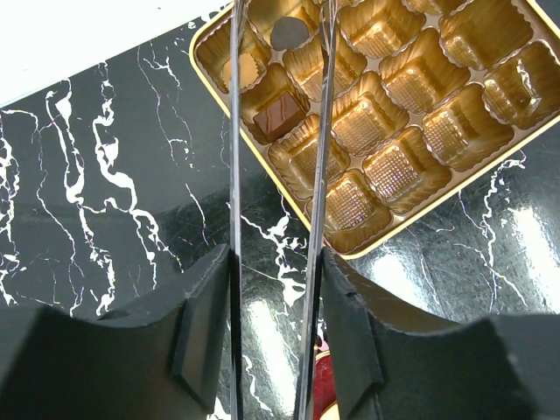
Does the gold tin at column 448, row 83 lie on the left-hand or right-hand side of the gripper?
Answer:
right
From the fingertips, how far forward (along the gripper axis) is the gold tin?
Answer:
about 12.8 centimetres
